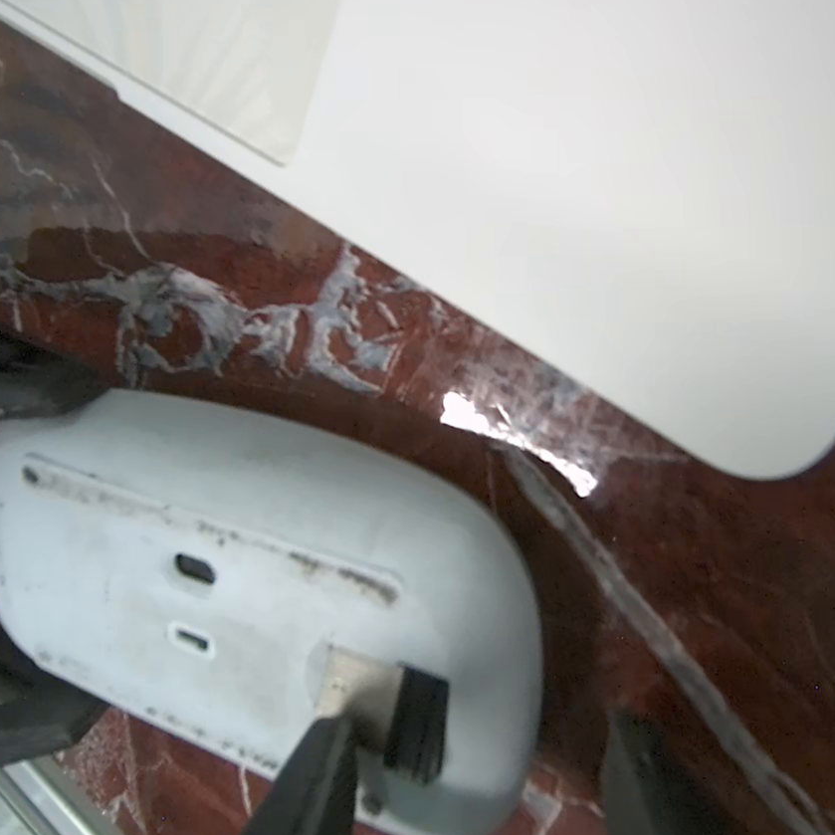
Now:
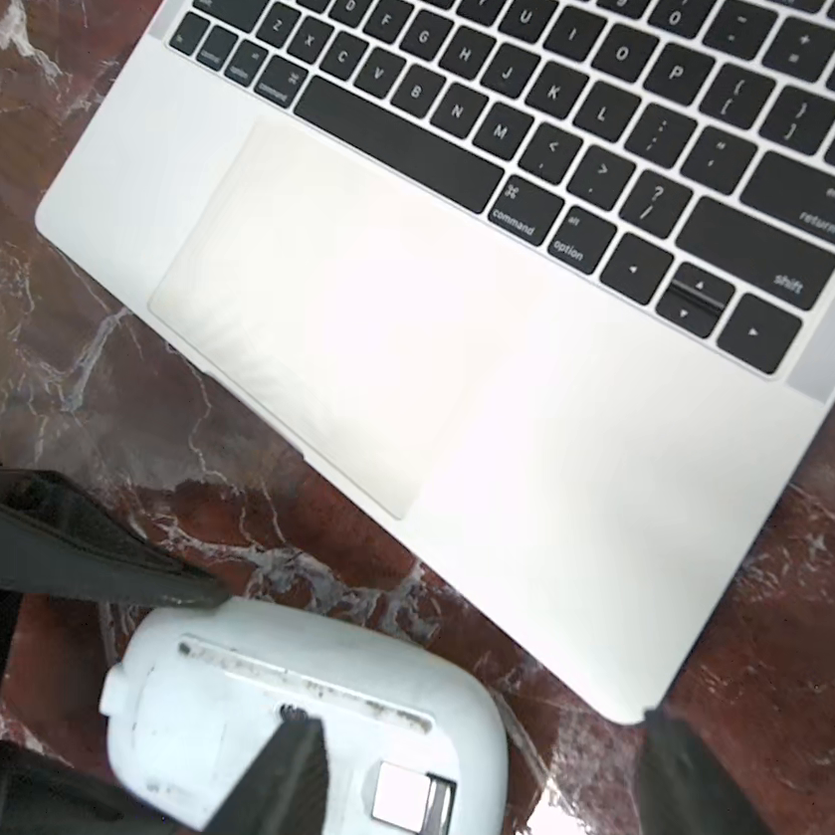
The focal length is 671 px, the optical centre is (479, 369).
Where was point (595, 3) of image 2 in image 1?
out of view
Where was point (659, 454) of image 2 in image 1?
out of view
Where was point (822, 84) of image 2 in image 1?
out of view
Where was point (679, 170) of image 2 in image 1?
out of view
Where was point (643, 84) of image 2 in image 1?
out of view
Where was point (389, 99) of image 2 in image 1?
out of view
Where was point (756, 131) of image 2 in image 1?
out of view
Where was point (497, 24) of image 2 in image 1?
out of view
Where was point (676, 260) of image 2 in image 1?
out of view
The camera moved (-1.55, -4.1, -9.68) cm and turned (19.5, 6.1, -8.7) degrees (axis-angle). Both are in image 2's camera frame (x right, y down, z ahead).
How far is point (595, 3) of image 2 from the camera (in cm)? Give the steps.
Same point in image 1: out of view, so can't triangulate
Estimated depth ≈ 21.9 cm
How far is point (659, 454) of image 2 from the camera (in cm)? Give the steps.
Same point in image 1: out of view, so can't triangulate
Estimated depth ≈ 18.3 cm
